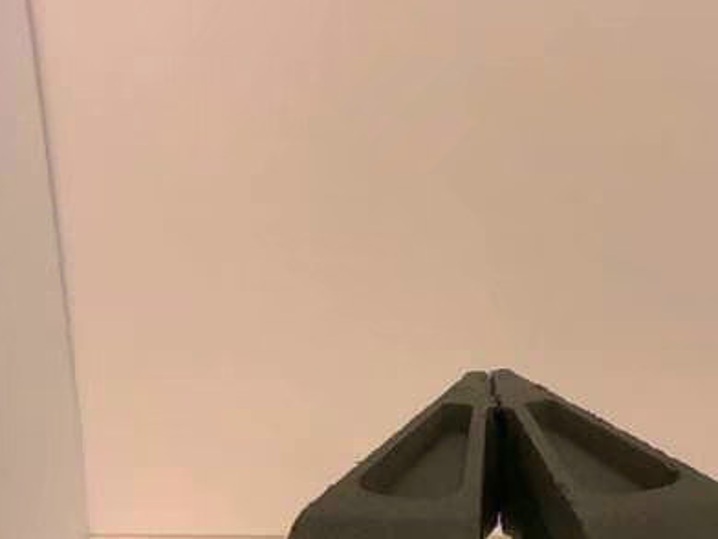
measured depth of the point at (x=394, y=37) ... 21.7in
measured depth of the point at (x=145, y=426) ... 26.3in
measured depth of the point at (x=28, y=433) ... 23.4in
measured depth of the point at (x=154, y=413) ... 26.1in
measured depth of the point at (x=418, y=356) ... 24.8in
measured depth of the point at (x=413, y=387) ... 25.2in
